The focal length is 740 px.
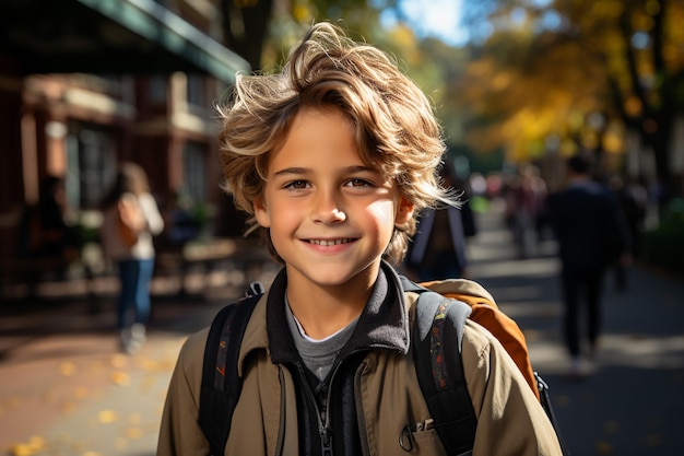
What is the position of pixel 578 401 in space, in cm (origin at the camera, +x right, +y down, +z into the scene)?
(183, 134, 571)

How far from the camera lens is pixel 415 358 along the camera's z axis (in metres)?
1.73

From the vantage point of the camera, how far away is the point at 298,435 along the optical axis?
1753 mm

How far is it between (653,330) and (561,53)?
14.7m

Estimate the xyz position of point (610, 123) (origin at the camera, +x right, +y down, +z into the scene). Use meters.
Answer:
(11.33, -4.43, 31.27)

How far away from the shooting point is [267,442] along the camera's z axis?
1763 mm

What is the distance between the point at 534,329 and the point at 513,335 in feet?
23.0

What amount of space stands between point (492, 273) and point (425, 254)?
753 cm

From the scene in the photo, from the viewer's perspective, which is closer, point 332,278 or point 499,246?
point 332,278

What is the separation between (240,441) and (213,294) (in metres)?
10.3

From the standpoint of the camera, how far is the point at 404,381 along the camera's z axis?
171 cm

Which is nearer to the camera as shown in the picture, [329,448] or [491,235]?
[329,448]

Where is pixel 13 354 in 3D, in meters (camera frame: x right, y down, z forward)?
(-3.38, 1.30, 7.61)

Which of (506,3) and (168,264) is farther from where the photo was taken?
(506,3)

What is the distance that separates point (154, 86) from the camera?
2289 centimetres

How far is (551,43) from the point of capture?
21.3 m

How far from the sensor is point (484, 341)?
66.1 inches

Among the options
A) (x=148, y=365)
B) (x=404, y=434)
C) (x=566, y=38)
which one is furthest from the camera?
(x=566, y=38)

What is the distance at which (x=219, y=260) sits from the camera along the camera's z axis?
11.3 m

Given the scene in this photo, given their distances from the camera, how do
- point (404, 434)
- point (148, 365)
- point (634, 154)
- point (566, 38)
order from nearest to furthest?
point (404, 434)
point (148, 365)
point (566, 38)
point (634, 154)

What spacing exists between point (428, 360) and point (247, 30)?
1254 cm

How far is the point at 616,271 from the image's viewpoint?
1180 cm

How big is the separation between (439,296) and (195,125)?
25394 millimetres
